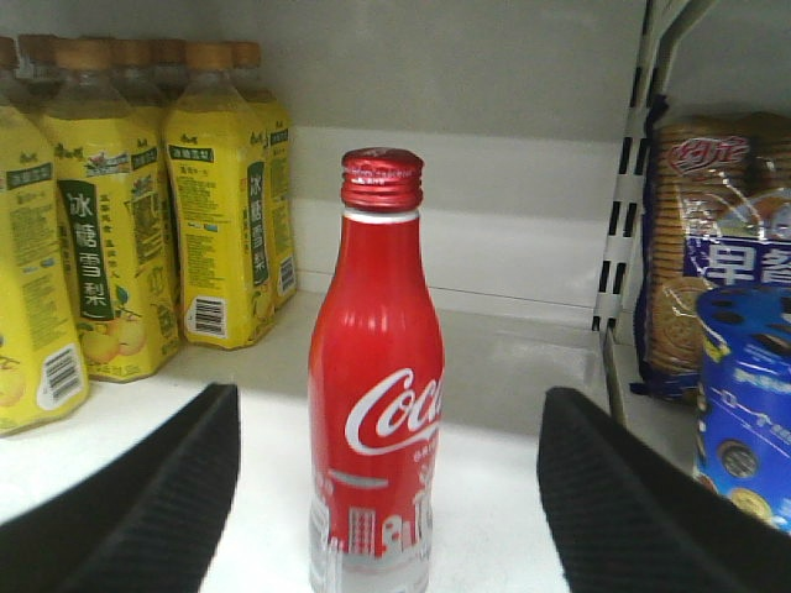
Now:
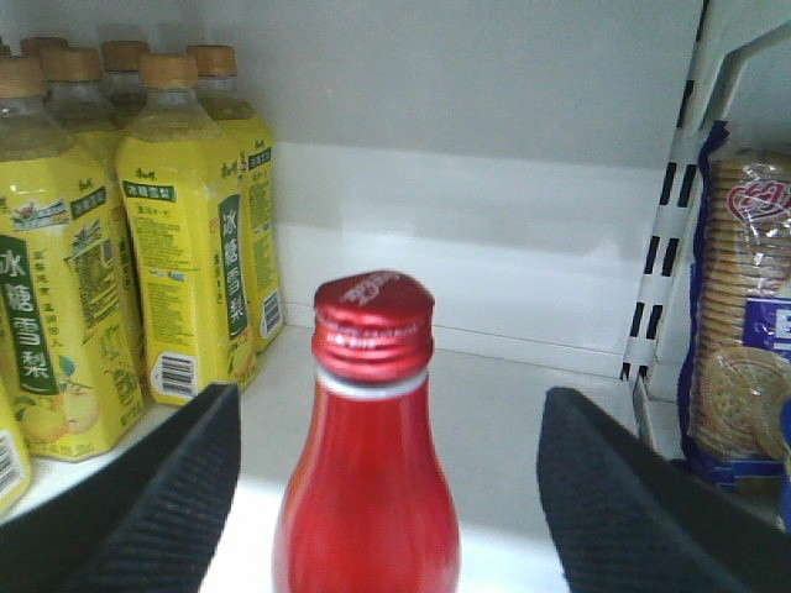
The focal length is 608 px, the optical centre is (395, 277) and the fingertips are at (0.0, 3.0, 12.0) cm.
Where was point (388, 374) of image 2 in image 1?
[393, 203]
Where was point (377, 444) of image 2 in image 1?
[385, 257]
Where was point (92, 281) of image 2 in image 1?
[144, 225]
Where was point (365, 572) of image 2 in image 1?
[376, 351]
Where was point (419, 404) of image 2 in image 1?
[413, 233]
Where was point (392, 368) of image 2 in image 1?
[395, 199]
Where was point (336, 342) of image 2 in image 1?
[358, 182]
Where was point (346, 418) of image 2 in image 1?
[364, 238]
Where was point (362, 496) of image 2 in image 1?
[374, 294]
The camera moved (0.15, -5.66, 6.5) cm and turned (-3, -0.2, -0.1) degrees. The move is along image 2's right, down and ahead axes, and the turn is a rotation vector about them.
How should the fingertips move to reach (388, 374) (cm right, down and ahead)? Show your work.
Match in image 1: (393, 203)
Lens distortion: small
Without the rotation = (393, 203) rotated by (3, 0.2, 0.1) degrees = (395, 170)
Parallax in y = 170 - 374 = -204 px
Pixels from centre = 170 - 277 = -107 px
Depth = (focal length × move down - pixels from centre × move ahead) / parallax = (608 × (-5.66) - (-107) × 6.5) / (-204) = (-3441.28 - (-695.5)) / (-204) = -2745.78 / (-204) = 13.5 cm
Right of the camera = (x - centre x) × depth / focal length = (388 - 395) × 13.5 / 608 = -0.2 cm
Down from the camera = (y - centre y) × depth / focal length = (374 - 277) × 13.5 / 608 = 2.2 cm
Offset = (right, down, depth) - fingertips = (-0.2, 2.2, 13.5) - (0.0, 3.0, 12.0) = (-0.2, -0.8, 1.5) cm
Would closing now pinch that exact spot? no
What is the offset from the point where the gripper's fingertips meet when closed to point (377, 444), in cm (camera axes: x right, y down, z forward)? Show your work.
Match in image 1: (385, 257)
Lens distortion: small
Without the rotation = (385, 257) rotated by (3, 0.2, 0.1) degrees = (387, 225)
Parallax in y = 225 - 444 = -219 px
Pixels from centre = 225 - 277 = -52 px
Depth = (focal length × move down - pixels from centre × move ahead) / parallax = (608 × (-5.66) - (-52) × 6.5) / (-219) = (-3441.28 - (-338)) / (-219) = -3103.28 / (-219) = 14.2 cm
Right of the camera = (x - centre x) × depth / focal length = (377 - 395) × 14.2 / 608 = -0.4 cm
Down from the camera = (y - centre y) × depth / focal length = (444 - 277) × 14.2 / 608 = 3.9 cm
Offset = (right, down, depth) - fingertips = (-0.4, 3.9, 14.2) - (0.0, 3.0, 12.0) = (-0.4, 0.9, 2.2) cm
Would closing now pinch that exact spot? no
